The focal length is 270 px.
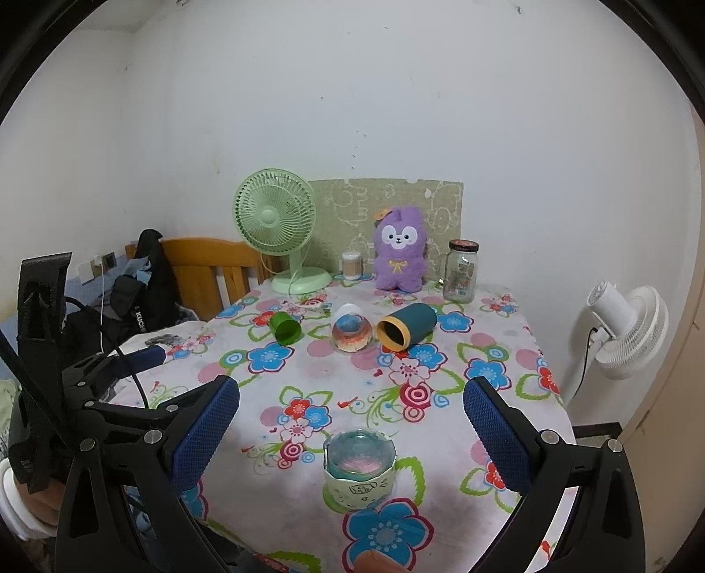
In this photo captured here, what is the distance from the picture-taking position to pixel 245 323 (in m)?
0.57

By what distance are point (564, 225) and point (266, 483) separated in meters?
0.88

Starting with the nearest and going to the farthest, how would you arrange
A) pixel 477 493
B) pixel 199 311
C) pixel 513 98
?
pixel 477 493 → pixel 513 98 → pixel 199 311

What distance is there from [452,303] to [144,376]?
68.8cm

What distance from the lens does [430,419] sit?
0.32 meters

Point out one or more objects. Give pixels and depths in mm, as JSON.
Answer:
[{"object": "floral tablecloth", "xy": [445, 423], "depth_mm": 307}, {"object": "cup", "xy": [359, 467], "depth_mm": 195}]

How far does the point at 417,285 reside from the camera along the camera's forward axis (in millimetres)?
682

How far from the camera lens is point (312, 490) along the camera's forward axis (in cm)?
23.3

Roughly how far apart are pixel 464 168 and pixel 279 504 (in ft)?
2.58

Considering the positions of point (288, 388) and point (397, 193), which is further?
point (397, 193)

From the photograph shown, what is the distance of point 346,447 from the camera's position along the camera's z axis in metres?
0.21

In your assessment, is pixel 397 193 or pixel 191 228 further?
pixel 191 228

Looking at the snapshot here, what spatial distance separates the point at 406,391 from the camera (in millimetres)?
371

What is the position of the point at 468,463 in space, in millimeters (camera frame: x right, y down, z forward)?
(134, 185, 248)

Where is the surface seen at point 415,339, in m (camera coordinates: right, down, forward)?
(0.112, 0.067, 0.458)

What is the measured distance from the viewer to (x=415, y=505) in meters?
0.21

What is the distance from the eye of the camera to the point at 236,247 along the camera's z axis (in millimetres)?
872

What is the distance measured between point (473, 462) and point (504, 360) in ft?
0.72
